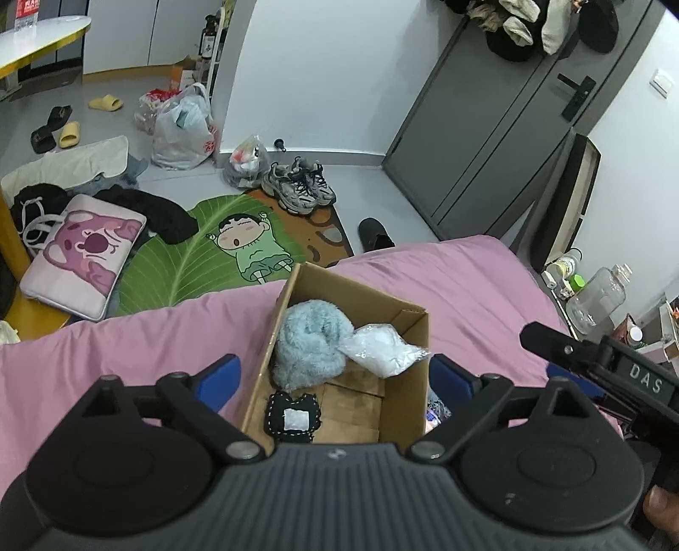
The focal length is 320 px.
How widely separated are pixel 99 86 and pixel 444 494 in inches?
88.71

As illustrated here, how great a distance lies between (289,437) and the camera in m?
0.272

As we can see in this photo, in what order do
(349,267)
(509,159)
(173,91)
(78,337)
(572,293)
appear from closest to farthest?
1. (78,337)
2. (349,267)
3. (572,293)
4. (509,159)
5. (173,91)

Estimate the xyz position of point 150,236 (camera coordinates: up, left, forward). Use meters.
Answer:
(0.144, 0.571, 0.846)

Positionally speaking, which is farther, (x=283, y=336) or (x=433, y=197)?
(x=433, y=197)

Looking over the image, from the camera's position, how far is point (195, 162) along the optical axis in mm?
1088

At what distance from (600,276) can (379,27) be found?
1.135m

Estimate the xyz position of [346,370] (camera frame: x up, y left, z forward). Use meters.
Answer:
(-0.100, -0.012, 0.350)

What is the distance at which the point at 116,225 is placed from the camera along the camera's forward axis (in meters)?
0.734

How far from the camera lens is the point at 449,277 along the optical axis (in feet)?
1.682

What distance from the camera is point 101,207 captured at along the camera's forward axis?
726mm

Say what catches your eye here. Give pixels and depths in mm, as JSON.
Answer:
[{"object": "pink cushion bag", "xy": [85, 254], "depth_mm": 629}, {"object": "green cartoon rug", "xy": [237, 241], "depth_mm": 970}, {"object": "open cardboard box", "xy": [405, 394], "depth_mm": 299}, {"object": "pink bed", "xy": [467, 288], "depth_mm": 511}]

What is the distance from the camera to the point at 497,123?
103.2cm

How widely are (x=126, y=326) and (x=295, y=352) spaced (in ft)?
0.616

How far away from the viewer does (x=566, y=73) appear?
0.708m

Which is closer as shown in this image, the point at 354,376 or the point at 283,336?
the point at 283,336

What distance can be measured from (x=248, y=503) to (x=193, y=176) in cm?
124.6

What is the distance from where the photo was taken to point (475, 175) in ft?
3.894
